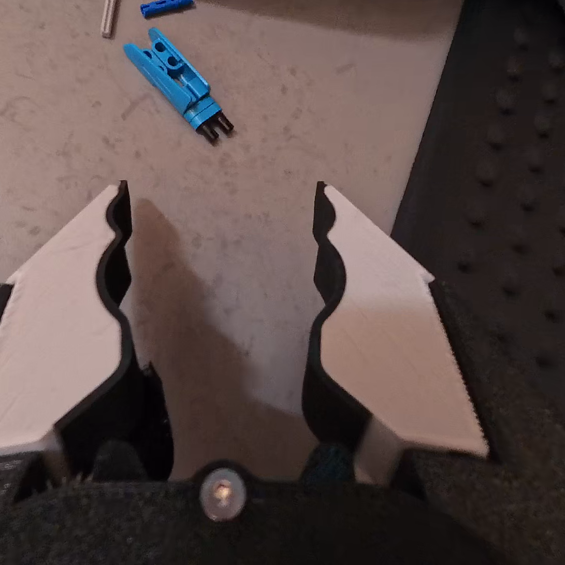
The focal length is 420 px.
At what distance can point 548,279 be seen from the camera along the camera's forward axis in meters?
0.21

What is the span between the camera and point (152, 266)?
159mm

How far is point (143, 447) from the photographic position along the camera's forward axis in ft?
0.50

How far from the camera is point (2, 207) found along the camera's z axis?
13.9 centimetres

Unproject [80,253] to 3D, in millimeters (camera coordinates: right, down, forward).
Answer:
(-48, -7, 93)

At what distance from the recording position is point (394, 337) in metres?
0.08

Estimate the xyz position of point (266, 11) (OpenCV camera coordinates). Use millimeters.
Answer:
(-8, -134, 188)

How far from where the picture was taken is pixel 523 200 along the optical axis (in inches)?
8.17

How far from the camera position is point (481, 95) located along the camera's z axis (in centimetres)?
20.9

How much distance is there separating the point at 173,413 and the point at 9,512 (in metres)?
0.11

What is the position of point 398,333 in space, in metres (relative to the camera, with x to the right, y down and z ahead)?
(0.021, 0.008, 0.084)

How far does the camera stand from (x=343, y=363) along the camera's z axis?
0.255ft

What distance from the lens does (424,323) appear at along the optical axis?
0.09m
